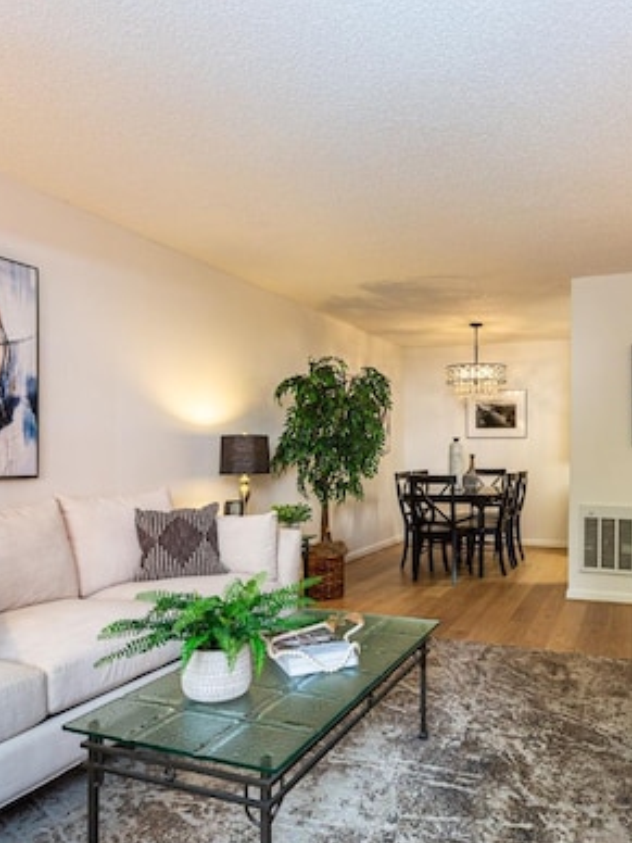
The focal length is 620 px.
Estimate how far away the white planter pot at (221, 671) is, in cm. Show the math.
Edge pixels: (179, 675), (253, 675)
Physical size: about 20.7 cm
Size in pixels = 253 - 179 = 74 px
Distance from the camera = focal length * physical size / size in pixels = 620 * 20.7 / 74 = 173.4 cm
